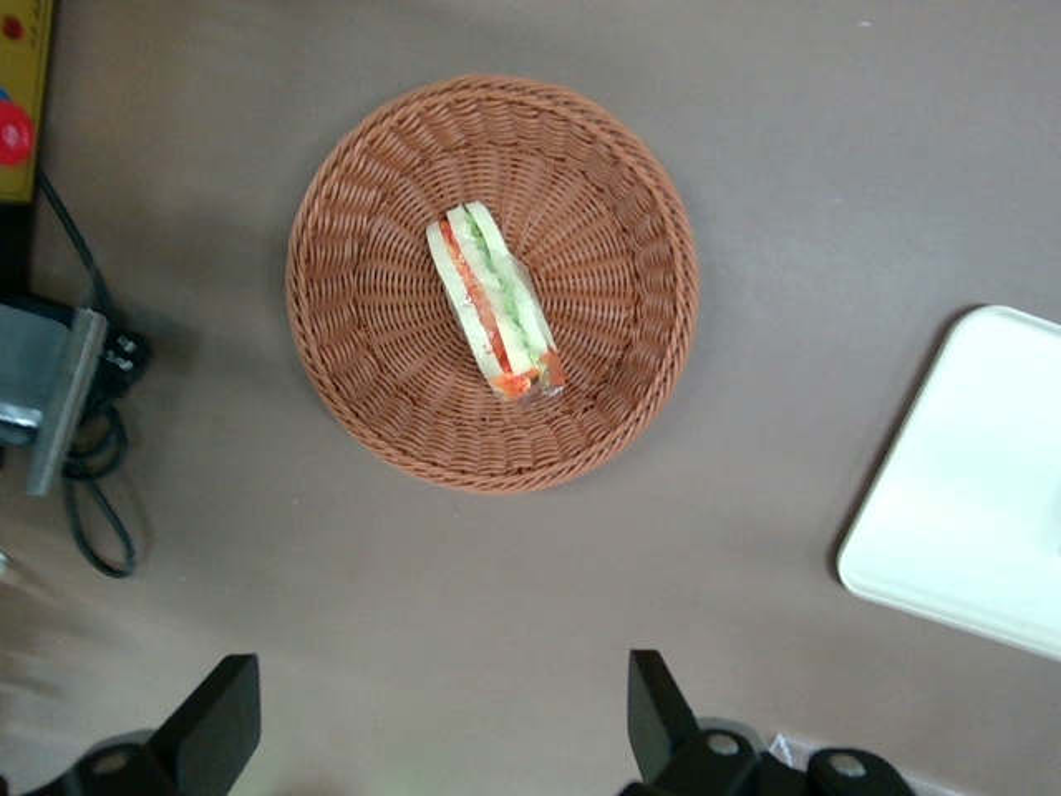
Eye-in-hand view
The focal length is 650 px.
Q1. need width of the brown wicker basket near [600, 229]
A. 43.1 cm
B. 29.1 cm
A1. B

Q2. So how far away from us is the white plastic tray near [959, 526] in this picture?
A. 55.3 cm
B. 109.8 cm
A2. A

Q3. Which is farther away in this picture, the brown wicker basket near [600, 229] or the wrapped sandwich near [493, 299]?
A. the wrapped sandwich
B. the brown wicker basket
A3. B

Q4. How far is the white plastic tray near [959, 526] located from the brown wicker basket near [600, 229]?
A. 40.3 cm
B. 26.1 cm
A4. A

